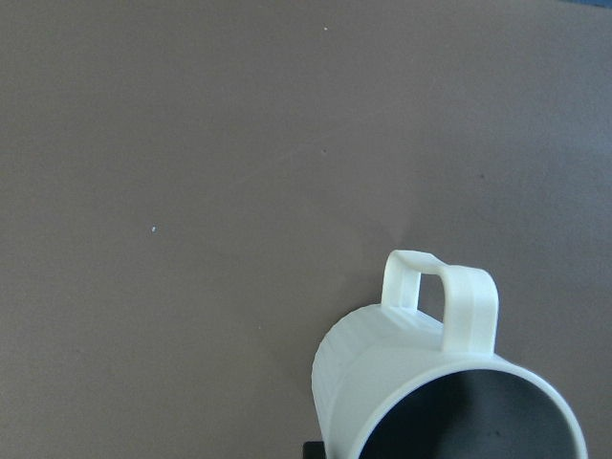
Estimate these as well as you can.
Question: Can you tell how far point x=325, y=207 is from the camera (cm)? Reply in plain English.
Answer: That's 22.5 centimetres.

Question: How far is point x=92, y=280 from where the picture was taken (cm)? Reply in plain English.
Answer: Around 21.3 centimetres.

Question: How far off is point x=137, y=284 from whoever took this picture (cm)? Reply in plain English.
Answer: It's about 21.6 centimetres away.

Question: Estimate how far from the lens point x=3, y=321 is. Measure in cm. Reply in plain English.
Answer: Point x=3, y=321 sits about 21.0 centimetres away.

